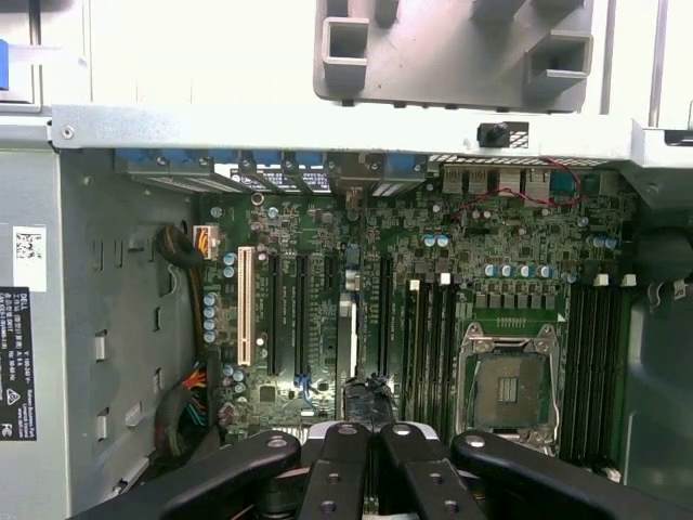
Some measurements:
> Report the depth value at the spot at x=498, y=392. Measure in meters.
0.322 meters
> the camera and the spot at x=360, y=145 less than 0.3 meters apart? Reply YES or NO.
YES
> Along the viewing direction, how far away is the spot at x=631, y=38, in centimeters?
32.6 centimeters
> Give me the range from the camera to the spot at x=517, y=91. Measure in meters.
0.321 meters
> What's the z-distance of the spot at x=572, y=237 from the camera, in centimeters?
31.5 centimeters
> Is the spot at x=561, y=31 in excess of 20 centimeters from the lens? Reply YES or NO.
YES
